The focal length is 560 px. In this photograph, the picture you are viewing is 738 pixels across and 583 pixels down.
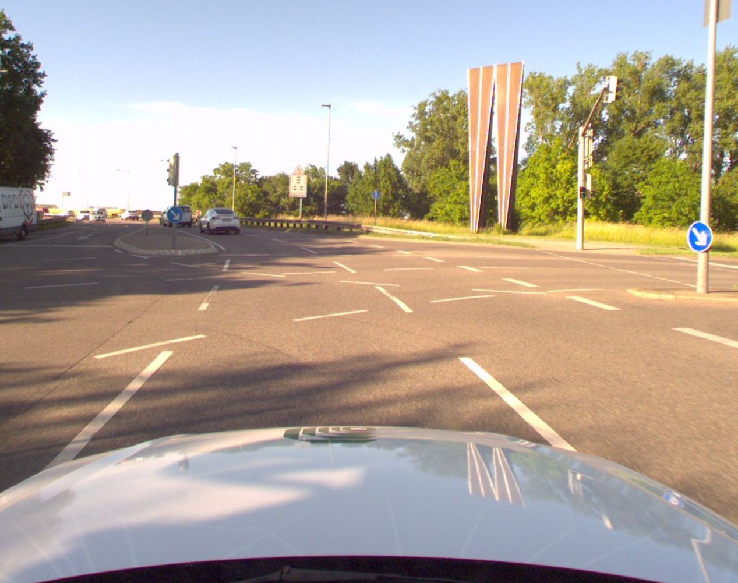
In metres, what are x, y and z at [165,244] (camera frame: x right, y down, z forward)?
(-8.34, -1.86, 22.28)

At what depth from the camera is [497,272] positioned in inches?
608

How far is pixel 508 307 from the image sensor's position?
31.7 feet

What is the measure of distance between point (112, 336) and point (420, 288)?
6685mm

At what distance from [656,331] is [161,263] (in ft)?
42.6

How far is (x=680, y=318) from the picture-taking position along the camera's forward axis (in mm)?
8943

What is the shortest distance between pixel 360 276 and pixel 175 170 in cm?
985

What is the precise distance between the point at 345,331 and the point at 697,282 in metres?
11.2

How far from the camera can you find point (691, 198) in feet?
208

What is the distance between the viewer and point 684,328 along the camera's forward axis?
318 inches

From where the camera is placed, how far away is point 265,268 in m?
15.5

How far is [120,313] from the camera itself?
8562 millimetres

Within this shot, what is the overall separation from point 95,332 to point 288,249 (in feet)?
50.7

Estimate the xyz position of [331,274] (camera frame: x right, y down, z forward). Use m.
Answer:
(-1.04, -0.46, 14.50)

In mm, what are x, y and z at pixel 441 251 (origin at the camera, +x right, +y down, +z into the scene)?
(2714, -1563, 22288)

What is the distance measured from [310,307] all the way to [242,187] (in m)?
64.5

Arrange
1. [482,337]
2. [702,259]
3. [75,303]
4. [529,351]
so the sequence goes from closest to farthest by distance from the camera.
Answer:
[529,351] → [482,337] → [75,303] → [702,259]

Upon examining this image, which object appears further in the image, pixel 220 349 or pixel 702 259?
pixel 702 259

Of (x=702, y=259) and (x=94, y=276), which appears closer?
(x=94, y=276)

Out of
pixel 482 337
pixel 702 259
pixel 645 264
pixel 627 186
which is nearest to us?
pixel 482 337

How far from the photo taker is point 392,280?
13460 mm

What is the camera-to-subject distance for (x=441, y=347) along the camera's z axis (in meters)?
6.73

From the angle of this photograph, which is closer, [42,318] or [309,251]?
[42,318]
